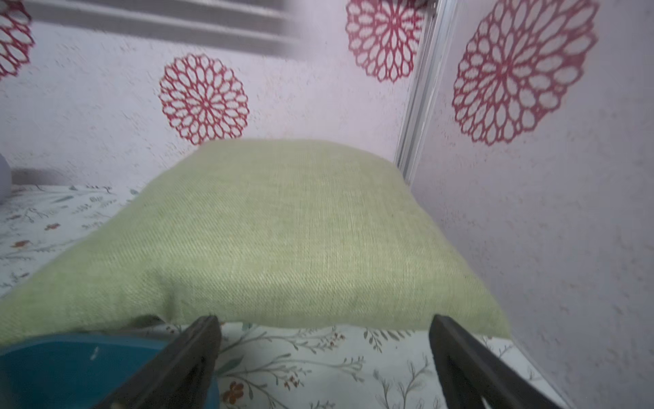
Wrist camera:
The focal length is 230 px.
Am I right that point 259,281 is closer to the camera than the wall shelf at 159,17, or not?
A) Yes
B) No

A)

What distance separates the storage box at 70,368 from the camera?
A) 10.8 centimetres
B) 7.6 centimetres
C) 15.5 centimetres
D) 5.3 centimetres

C)

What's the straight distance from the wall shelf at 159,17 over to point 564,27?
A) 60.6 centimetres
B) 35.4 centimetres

A)

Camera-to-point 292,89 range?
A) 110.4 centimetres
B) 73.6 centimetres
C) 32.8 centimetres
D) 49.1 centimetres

D)

